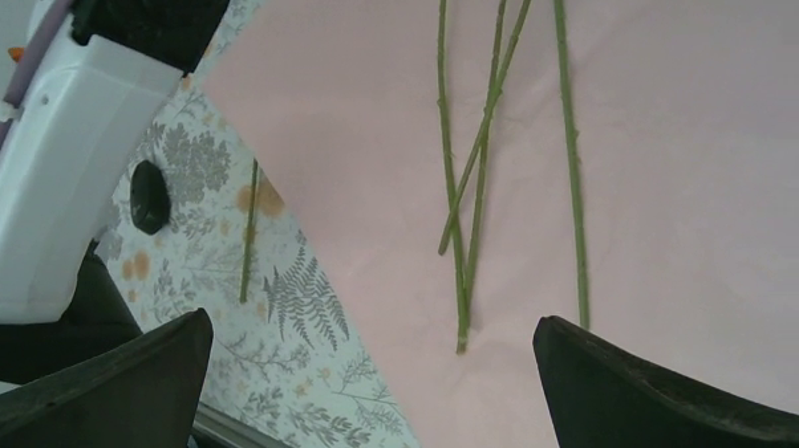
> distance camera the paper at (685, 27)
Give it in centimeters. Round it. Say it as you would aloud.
thirty-one centimetres
